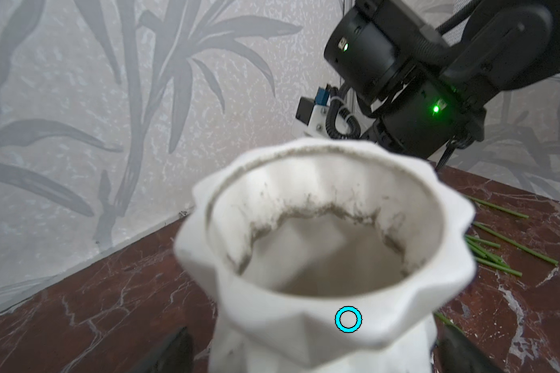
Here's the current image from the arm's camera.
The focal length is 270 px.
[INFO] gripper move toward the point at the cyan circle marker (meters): 0.006 right, 0.050 up and 0.031 back
